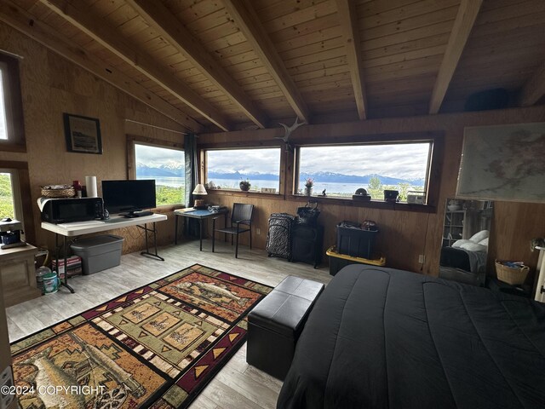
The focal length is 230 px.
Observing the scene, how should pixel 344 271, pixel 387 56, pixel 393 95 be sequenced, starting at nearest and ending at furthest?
pixel 344 271, pixel 387 56, pixel 393 95

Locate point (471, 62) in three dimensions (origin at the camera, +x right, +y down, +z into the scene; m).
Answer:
(2.04, -1.46, 2.36)

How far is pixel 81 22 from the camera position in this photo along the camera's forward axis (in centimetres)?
230

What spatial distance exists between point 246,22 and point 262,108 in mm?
1713

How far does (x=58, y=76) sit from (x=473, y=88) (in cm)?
500

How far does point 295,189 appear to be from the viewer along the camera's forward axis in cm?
395

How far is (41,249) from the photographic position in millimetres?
2809

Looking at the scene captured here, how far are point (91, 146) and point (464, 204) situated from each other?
16.5 feet

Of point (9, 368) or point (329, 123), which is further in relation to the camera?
point (329, 123)

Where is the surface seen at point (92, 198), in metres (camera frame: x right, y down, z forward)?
(-2.27, -0.07, 2.89)

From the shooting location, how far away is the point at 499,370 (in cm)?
96

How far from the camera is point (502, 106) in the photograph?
2.58 meters

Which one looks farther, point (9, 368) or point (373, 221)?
point (373, 221)

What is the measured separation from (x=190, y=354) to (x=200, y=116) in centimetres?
397

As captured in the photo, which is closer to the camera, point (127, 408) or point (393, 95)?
point (127, 408)

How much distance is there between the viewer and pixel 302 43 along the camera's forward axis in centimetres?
248

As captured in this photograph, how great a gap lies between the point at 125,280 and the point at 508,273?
14.8ft

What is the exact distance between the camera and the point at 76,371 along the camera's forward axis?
1570mm

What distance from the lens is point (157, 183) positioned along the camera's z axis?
4.25m

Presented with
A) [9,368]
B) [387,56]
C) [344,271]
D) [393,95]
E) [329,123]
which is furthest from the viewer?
[329,123]

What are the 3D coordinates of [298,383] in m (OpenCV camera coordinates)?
(0.11, 0.76, 0.97)

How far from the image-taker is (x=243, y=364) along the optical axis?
1.69 metres

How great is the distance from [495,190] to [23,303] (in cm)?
527
